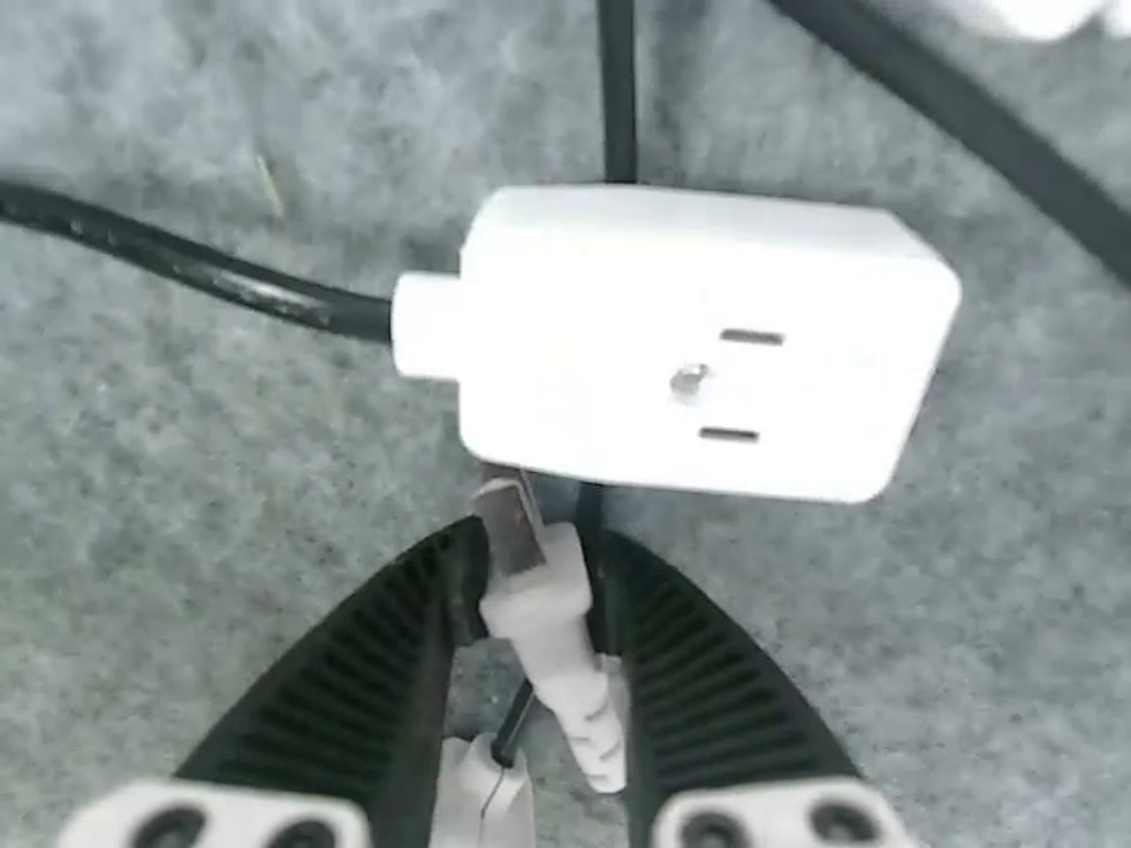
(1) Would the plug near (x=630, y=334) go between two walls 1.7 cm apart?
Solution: No
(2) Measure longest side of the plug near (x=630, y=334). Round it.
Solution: About 6 cm
